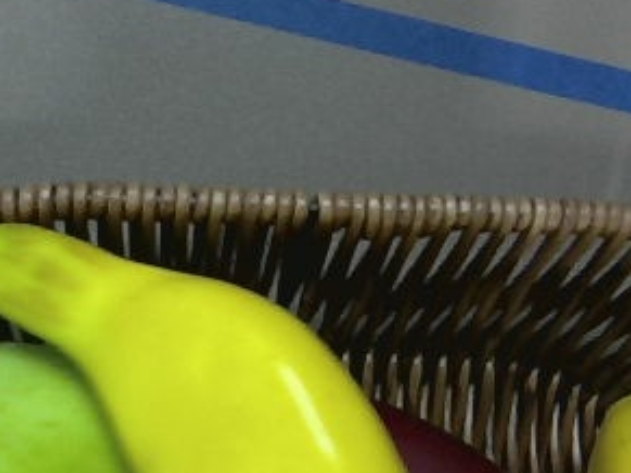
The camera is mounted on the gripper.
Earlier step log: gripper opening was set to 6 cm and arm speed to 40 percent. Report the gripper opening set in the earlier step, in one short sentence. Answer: The gripper opening was set to 6 cm.
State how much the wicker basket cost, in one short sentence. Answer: I can't tell the basket's price from a photo.
What's the distance from my viewpoint to point (350, 133)? [mm] Digits only. Answer: 236
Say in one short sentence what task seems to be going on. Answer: It looks like fruit-like items are being put into or picked out of a container.
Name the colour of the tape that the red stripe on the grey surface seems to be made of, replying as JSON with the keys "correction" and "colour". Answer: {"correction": "The stripe on the grey surface is blue, not red.", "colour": "blue"}
